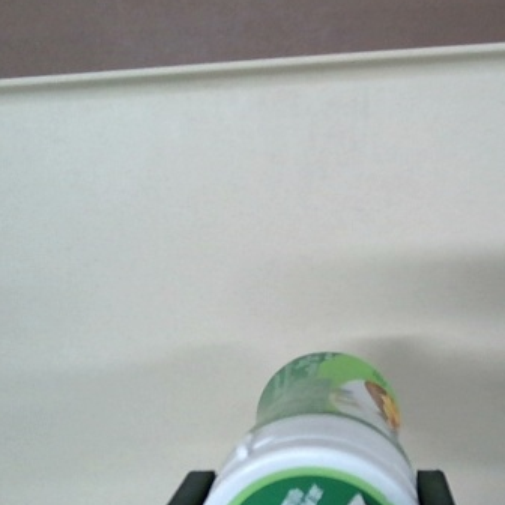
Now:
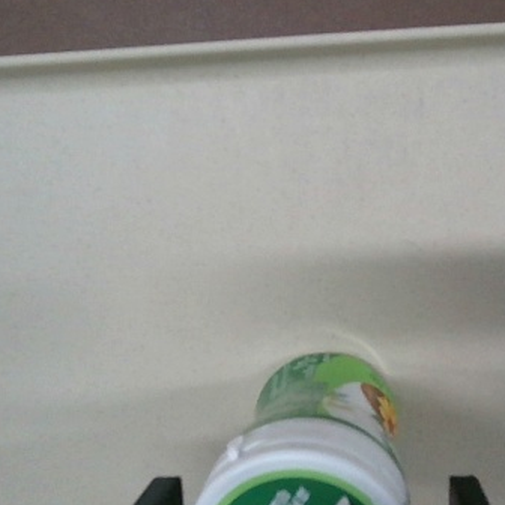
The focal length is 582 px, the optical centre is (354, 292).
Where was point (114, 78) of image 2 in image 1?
[142, 89]
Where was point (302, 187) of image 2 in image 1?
[280, 168]
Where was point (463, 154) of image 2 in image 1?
[398, 144]
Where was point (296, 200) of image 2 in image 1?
[276, 178]
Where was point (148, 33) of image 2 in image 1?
[166, 55]
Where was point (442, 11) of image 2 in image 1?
[381, 38]
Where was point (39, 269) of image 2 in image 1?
[87, 230]
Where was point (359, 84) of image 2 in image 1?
[321, 93]
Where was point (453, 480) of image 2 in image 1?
on the gripper
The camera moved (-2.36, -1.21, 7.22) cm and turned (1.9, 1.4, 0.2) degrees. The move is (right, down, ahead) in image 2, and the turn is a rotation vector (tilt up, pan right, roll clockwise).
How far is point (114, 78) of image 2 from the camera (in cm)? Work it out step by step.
Same point in image 1: (142, 89)
Lens distortion: small
Corrected for the turn = (142, 89) rotated by (-1.9, -1.4, -0.2) degrees = (127, 109)
Parallax in y = 109 − 78 = 31 px
Pixels from centre = 109 − 292 = -183 px
Depth = (focal length × move down − pixels from centre × move ahead) ÷ parallax = (582 × (-1.21) − (-183) × 7.22) ÷ 31 = (-704.22 − (-1321.26)) ÷ 31 = 617.04 ÷ 31 = 19.9 cm
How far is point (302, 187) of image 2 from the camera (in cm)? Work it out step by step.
Same point in image 1: (280, 168)
Lens distortion: small
Corrected for the turn = (280, 168) rotated by (-1.9, -1.4, -0.2) degrees = (266, 188)
Parallax in x = 266 − 302 = -36 px
Pixels from centre = 266 − 354 = -88 px
Depth = (focal length × move right − pixels from centre × move ahead) ÷ parallax = (582 × (-2.36) − (-88) × 7.22) ÷ (-36) = (-1373.52 − (-635.36)) ÷ (-36) = -738.16 ÷ (-36) = 20.5 cm
